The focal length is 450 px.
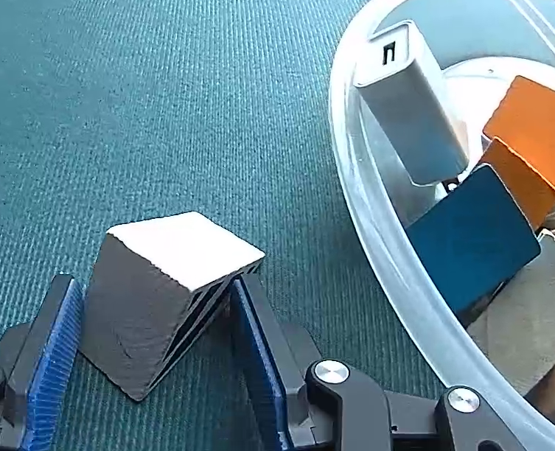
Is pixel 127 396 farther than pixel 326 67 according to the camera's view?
No

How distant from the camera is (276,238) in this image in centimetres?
14.5

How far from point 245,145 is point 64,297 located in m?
0.09

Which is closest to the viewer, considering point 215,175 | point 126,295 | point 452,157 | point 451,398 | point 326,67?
point 451,398

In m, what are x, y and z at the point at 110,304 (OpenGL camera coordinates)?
(-0.042, -0.021, -0.110)

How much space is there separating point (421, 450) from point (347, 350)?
52 mm

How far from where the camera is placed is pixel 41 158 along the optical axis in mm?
157

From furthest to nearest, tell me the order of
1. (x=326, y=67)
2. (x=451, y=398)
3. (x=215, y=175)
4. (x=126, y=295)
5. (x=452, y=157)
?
(x=326, y=67) → (x=215, y=175) → (x=452, y=157) → (x=126, y=295) → (x=451, y=398)

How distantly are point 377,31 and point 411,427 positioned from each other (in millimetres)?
133

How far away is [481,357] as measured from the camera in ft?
0.30

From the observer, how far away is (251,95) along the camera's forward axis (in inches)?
7.01

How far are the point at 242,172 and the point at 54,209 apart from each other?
6.9cm

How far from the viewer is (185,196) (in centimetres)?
15.2

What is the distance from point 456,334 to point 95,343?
92 millimetres

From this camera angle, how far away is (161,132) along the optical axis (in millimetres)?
166

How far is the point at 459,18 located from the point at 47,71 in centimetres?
20.0

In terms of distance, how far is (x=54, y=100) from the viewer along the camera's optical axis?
0.17 meters

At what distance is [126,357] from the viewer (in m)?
0.11

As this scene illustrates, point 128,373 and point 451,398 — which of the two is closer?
point 451,398

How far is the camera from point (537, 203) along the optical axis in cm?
12.5

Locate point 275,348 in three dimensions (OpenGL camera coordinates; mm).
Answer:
(0, -25, -90)

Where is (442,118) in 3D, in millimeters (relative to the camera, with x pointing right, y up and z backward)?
(49, 29, -124)

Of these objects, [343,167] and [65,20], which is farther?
[65,20]
